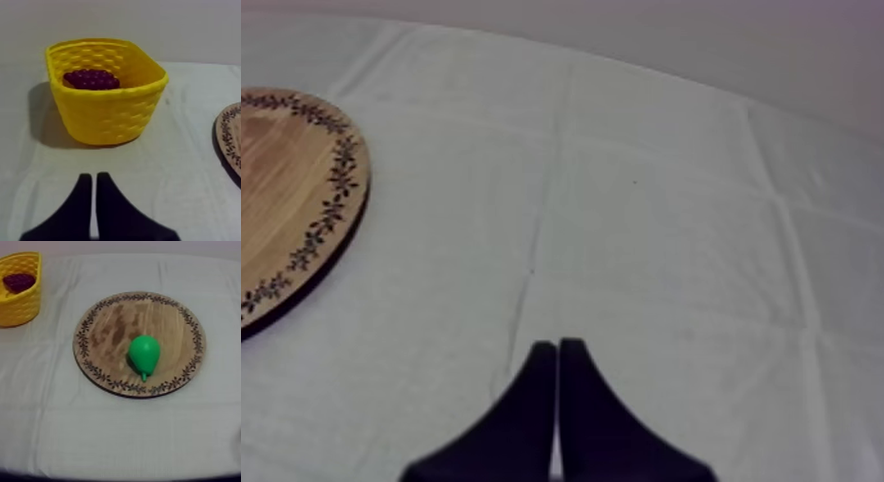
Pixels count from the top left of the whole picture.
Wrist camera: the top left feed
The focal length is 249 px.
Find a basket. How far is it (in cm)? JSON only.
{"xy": [107, 112], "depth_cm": 36.2}
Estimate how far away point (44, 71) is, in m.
0.651
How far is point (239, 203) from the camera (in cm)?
30.6
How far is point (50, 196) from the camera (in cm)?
33.6
